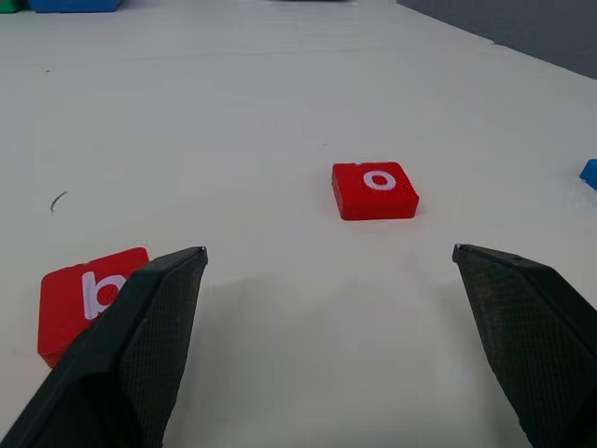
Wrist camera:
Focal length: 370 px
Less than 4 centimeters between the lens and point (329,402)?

no

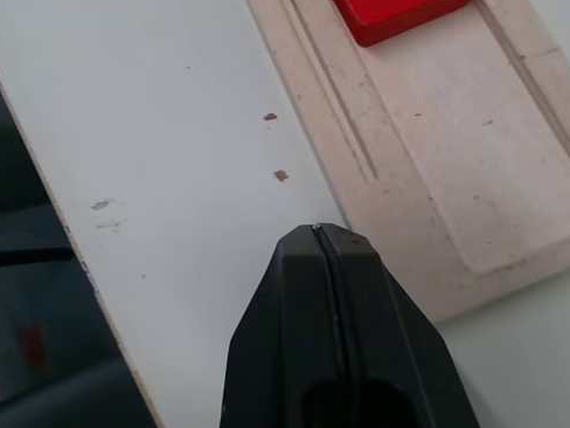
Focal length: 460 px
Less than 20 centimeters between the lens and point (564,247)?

yes

